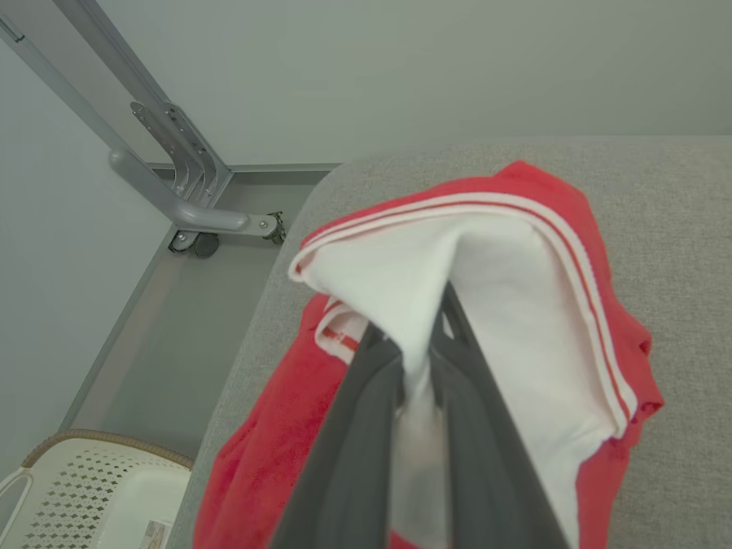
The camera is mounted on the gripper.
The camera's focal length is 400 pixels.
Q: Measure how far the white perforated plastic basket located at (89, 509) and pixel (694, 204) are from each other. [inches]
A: roughly 33.4 inches
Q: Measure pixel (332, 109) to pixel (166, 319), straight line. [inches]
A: roughly 21.2 inches
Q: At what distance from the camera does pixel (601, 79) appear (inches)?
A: roughly 19.5 inches
